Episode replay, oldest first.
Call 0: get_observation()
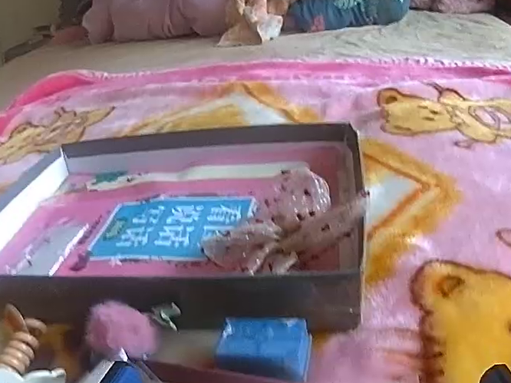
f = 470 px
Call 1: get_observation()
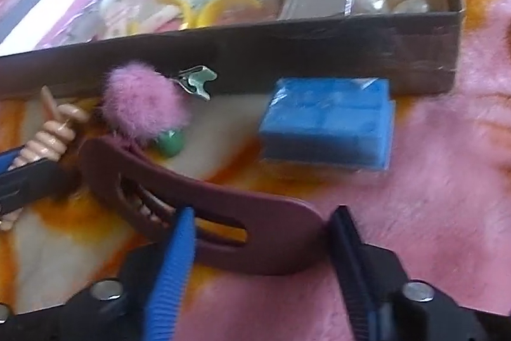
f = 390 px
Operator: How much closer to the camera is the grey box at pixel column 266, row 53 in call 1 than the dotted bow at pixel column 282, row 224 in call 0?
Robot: 5.8 inches.
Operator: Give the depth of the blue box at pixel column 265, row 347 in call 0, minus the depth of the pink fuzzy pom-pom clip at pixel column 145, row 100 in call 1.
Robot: 2.5 inches.
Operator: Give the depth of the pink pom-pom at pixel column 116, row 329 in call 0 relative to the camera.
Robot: 8.8 inches.
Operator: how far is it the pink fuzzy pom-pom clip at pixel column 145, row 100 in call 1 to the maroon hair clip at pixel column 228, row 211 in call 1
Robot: 2.5 inches.
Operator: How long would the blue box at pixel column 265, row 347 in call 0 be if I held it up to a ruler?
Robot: 1.8 inches.
